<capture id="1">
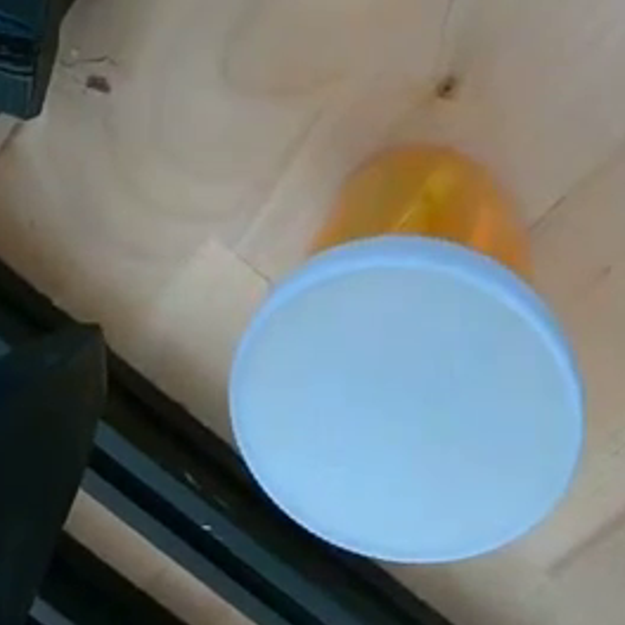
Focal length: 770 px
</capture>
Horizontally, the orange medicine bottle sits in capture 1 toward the right.
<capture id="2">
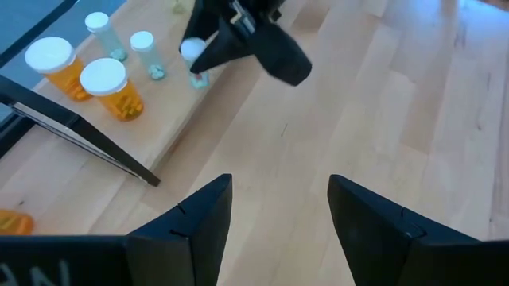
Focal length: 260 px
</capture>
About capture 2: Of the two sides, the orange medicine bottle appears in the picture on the left.
